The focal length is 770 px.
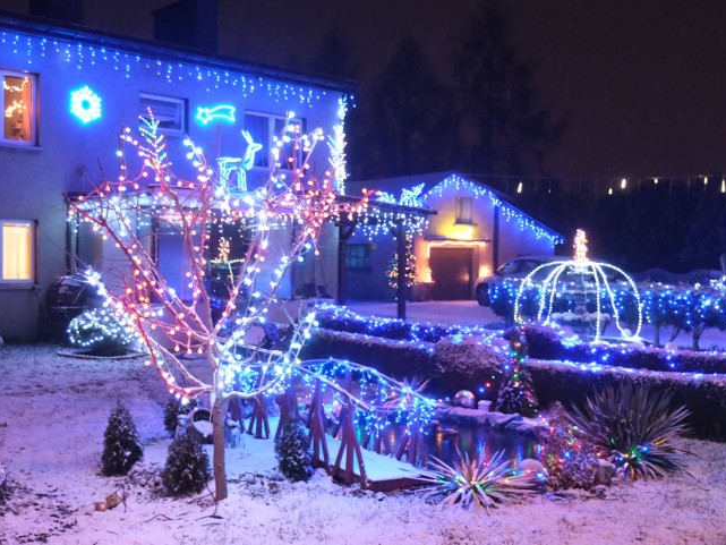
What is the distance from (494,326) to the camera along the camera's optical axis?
18.2m

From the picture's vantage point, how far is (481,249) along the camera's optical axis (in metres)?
29.0

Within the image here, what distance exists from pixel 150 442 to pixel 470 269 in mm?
22538

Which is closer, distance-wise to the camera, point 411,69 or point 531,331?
point 531,331

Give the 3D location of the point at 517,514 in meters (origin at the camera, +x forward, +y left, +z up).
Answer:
(6.02, -1.19, -1.87)

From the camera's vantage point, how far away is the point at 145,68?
15.6 metres

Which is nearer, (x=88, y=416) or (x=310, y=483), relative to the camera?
(x=310, y=483)

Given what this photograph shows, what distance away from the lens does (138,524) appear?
17.9ft

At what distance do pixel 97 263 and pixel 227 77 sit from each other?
5.27 m

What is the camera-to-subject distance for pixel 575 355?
1051 centimetres

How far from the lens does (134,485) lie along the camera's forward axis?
6303 mm

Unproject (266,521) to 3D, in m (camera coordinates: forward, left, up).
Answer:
(5.60, 0.71, -1.83)

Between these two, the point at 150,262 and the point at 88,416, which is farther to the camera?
the point at 88,416

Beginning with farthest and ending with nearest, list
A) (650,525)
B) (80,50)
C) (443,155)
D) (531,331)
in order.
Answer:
(443,155), (80,50), (531,331), (650,525)

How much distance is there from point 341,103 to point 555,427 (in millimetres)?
13380

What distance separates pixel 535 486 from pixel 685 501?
1168 millimetres

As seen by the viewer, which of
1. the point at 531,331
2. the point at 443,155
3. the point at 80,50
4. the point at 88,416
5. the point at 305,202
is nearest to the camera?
the point at 305,202

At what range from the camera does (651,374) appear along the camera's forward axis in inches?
354

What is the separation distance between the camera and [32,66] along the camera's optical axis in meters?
14.0

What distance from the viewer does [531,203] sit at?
42756 mm

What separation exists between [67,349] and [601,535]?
10280mm

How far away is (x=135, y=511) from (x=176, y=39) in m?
14.9

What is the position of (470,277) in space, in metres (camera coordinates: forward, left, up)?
(29.22, -4.04, -0.17)
